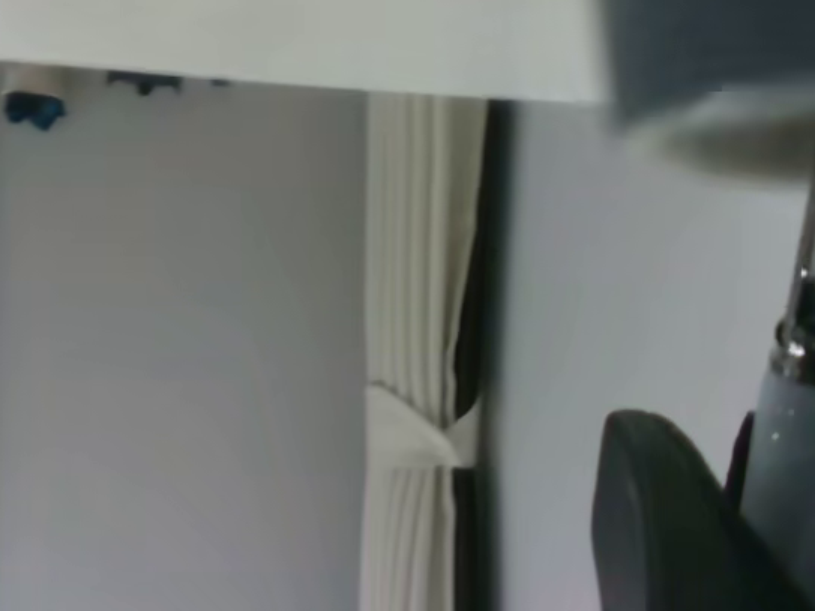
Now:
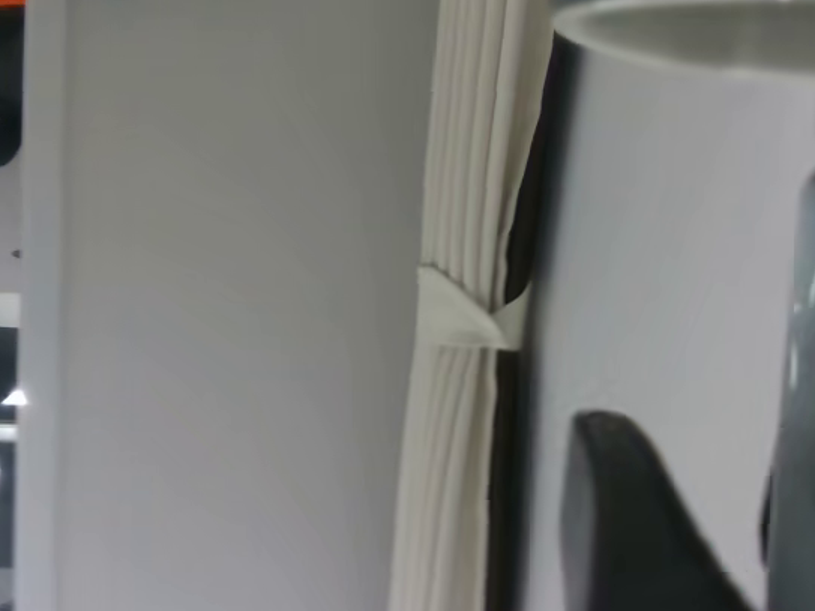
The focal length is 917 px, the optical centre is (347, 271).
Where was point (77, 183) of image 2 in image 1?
[6, 322]
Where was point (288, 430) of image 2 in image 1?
[239, 569]
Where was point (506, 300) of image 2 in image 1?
[457, 416]
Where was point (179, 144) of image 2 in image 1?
[113, 275]
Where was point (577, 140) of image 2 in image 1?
[514, 251]
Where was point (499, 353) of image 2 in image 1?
[454, 472]
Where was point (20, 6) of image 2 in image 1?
out of view
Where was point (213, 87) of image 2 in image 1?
[147, 216]
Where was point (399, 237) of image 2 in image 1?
[344, 357]
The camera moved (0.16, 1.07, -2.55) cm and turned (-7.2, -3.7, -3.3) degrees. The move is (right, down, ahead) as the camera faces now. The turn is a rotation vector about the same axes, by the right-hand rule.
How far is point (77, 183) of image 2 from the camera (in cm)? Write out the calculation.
In image 1: (6, 322)
Lens distortion: small
Corrected for the turn = (6, 322) rotated by (7.2, 3.7, 3.3) degrees = (72, 189)
Shift in y = 189 - 183 = 6 px, too small to triangulate
Estimated depth: about 142.3 cm
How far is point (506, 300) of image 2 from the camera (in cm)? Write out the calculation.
In image 1: (457, 416)
Lens distortion: small
Corrected for the turn = (457, 416) rotated by (7.2, 3.7, 3.3) degrees = (511, 308)
Shift in y = 308 - 300 = 8 px, too small to triangulate
Estimated depth: about 121.8 cm
